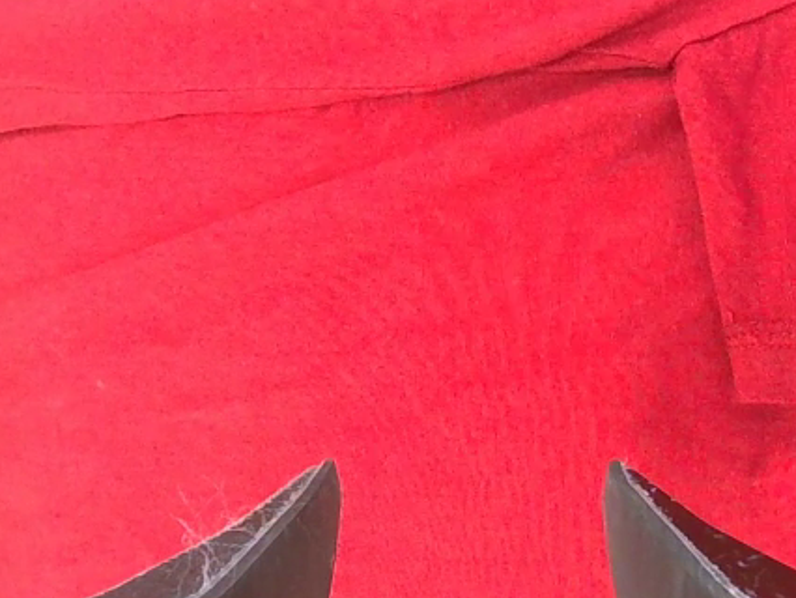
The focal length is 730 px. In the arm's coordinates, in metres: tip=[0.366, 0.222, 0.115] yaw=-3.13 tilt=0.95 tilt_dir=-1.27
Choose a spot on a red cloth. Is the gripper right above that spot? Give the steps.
Red cloth: at (471, 219)
Going straight down, the gripper lands at: (582, 456)
Error right in the picture ≈ -0.035 m
Error up in the picture ≈ 0.078 m
Picture right, in the arm's axes = (cos(yaw), sin(yaw)) = (cos(-3.13), sin(-3.13)) = (-1.000, -0.012)
Picture up, in the arm's axes = (-sin(yaw), cos(yaw)) = (0.012, -1.000)
Move = error right × picture right + error up × picture up = -0.035 × (-1.000, -0.012) + 0.078 × (0.012, -1.000) = (0.036, -0.078) m
Goal = tip + move = (0.366, 0.222) + (0.036, -0.078) = (0.402, 0.144) m
Distance to move = √(0.036² + (-0.078)²) = 0.086 m
Lined up (within 0.02 m)? 0.086 ≥ 0.02, so no
